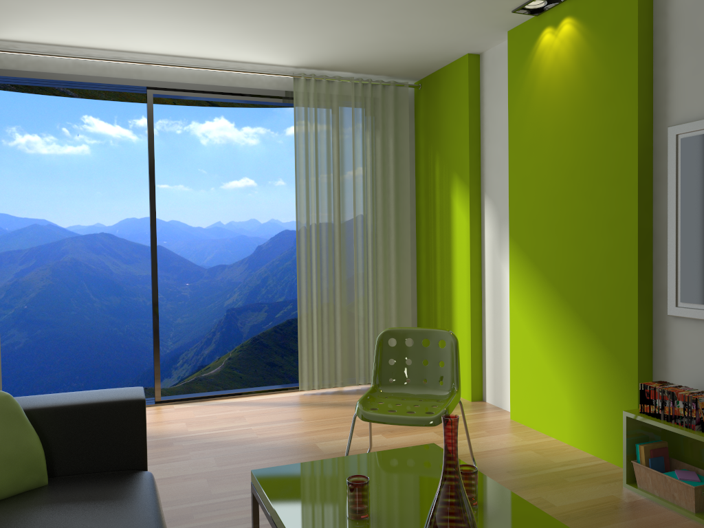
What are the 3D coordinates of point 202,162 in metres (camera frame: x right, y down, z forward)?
(-2.64, -1.79, 10.78)

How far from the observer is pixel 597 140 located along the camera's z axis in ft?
11.0

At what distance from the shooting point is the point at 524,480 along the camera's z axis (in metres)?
3.12

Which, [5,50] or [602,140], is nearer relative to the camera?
[602,140]

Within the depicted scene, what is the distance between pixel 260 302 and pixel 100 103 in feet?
14.2

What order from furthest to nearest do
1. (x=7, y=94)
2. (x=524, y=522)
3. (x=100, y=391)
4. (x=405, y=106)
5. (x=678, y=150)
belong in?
(x=7, y=94) → (x=405, y=106) → (x=678, y=150) → (x=100, y=391) → (x=524, y=522)

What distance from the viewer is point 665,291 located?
122 inches

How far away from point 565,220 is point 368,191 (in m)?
1.93

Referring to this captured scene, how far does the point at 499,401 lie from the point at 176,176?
7.86 meters

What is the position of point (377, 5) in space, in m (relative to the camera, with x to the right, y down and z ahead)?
(0.15, -1.54, 3.63)

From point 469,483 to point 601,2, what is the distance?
2.69 meters

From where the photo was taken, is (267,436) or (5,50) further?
(5,50)

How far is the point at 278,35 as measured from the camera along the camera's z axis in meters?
4.11

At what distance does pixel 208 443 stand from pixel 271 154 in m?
7.83

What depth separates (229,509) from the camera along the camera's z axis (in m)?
2.83

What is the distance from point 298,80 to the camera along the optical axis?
16.1ft

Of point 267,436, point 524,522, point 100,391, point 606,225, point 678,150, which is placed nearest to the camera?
point 524,522

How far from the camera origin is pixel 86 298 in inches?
399

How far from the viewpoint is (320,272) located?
504 cm

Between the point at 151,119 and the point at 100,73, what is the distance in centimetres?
47

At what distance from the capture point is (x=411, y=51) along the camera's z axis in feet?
14.8

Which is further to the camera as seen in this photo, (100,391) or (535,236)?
(535,236)

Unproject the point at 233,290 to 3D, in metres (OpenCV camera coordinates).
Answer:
(-2.13, 0.48, 10.96)
